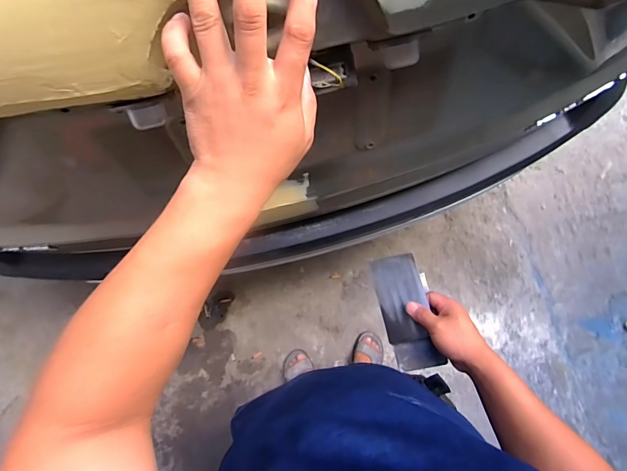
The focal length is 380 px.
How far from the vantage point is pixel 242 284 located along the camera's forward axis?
1.508 meters

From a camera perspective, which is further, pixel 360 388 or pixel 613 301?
pixel 613 301

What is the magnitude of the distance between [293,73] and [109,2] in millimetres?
134

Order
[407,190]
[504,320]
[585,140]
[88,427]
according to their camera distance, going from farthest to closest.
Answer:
[585,140] > [504,320] > [407,190] > [88,427]

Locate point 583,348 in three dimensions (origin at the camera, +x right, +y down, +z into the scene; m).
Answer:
(1.022, 0.425, 1.433)

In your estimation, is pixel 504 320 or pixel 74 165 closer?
pixel 74 165

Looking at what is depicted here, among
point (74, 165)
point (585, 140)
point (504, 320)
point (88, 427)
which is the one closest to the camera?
point (88, 427)

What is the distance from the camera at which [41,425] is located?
0.253 metres

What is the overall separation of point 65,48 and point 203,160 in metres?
0.134

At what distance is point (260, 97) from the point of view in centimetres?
25.3

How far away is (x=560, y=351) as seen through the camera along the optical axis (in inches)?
56.02

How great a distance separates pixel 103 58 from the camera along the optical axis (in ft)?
0.958

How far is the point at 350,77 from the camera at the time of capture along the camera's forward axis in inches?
14.86

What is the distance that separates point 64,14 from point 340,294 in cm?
130.8

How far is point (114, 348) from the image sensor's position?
26.4 centimetres

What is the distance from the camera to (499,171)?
32.27 inches

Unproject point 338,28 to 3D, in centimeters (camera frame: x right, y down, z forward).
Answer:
(2.1, -17.0, 31.6)

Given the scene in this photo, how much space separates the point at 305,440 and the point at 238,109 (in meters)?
0.277

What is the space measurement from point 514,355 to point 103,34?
5.116 ft

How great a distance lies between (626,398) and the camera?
1.351 m

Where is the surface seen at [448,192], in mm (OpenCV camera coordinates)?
(287, -91, 811)

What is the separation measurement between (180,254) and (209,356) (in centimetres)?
129.3

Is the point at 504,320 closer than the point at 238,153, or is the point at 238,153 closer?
the point at 238,153
